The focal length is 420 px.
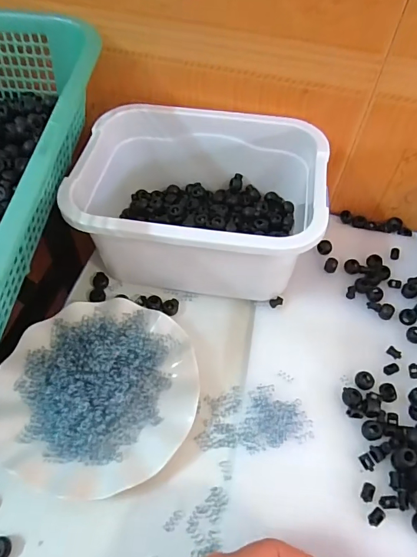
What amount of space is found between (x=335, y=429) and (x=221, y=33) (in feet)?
1.318

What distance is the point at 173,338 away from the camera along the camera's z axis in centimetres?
42.2

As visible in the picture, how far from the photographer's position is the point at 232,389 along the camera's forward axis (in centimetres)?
41.2

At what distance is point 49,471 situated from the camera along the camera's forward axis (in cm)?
34.4

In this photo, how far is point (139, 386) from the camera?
1.304ft

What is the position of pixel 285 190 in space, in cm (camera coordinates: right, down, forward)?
(9.6, -11.0, 52.0)

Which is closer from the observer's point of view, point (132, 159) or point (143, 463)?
point (143, 463)

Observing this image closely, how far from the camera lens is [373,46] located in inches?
15.43

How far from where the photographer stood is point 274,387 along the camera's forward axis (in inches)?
15.81

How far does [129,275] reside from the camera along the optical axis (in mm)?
475

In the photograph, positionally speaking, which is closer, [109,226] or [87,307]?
[109,226]

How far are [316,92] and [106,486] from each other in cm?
42.5

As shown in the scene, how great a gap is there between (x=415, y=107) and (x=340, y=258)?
0.572 ft

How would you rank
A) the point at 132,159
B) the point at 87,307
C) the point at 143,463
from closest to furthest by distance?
the point at 143,463
the point at 87,307
the point at 132,159

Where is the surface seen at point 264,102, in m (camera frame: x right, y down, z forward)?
(0.062, -0.194, 0.461)

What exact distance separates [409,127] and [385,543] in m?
0.397

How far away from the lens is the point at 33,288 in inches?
24.29

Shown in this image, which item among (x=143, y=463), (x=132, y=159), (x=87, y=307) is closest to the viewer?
(x=143, y=463)

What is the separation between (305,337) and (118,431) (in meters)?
0.208

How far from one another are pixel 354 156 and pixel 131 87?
0.273 m

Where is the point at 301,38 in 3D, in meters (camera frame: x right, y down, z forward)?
(0.090, -0.233, 0.404)

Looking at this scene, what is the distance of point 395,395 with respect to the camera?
1.299 ft

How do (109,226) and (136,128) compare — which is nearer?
(109,226)
